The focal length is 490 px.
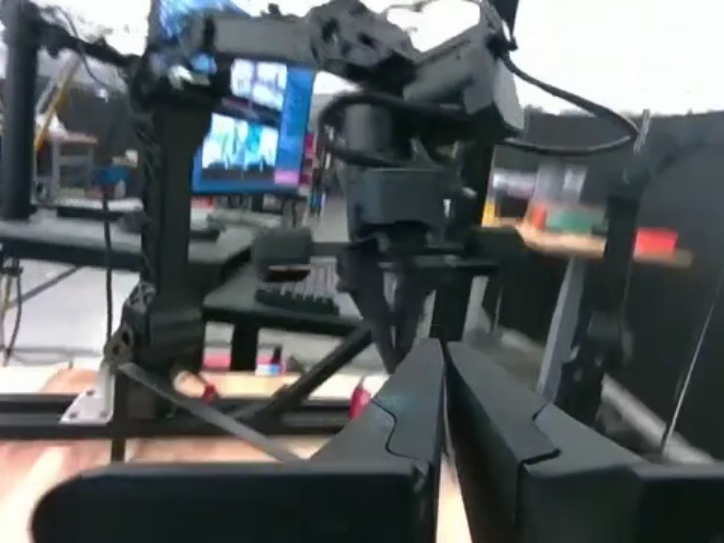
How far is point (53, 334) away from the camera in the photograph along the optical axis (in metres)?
2.80

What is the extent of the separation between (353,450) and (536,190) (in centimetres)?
288.2

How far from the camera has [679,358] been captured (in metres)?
2.36

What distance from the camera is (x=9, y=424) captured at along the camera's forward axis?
0.56 meters

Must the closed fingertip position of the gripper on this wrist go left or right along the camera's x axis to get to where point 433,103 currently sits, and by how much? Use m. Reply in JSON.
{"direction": "right", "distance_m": 0.030}

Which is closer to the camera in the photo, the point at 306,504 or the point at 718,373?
the point at 306,504

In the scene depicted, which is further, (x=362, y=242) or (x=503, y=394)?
(x=362, y=242)

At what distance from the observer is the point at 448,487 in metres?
0.55

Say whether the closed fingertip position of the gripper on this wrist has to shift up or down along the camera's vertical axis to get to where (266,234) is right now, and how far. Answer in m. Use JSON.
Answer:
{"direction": "up", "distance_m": 0.044}

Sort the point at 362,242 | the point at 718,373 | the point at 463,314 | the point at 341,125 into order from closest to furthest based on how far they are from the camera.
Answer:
the point at 362,242, the point at 341,125, the point at 463,314, the point at 718,373

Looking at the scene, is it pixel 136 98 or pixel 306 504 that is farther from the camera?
pixel 136 98

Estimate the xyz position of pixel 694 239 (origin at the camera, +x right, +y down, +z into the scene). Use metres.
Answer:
(1.656, -0.162, 2.299)

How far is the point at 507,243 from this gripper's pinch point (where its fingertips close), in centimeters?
25.6

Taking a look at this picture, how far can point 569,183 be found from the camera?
2.69 metres

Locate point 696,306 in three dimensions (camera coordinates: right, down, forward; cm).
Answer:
(165.0, 17.5, 227.7)

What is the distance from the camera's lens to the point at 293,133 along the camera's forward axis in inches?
53.28

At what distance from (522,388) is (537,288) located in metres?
3.50

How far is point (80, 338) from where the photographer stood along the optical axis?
109.87 inches

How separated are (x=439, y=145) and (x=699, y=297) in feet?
8.21

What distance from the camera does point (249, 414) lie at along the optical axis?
0.61 metres

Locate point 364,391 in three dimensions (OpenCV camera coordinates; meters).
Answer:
(0.003, 0.126, 0.512)

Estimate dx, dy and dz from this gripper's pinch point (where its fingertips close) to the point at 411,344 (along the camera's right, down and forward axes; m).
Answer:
(0.015, 0.030, 0.222)

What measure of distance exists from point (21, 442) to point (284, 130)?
37.20 inches

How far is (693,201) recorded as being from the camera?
91.30 inches

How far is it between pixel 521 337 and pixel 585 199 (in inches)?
46.86

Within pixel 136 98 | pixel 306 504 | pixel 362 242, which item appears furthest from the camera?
pixel 136 98

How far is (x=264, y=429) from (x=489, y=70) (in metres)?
0.49
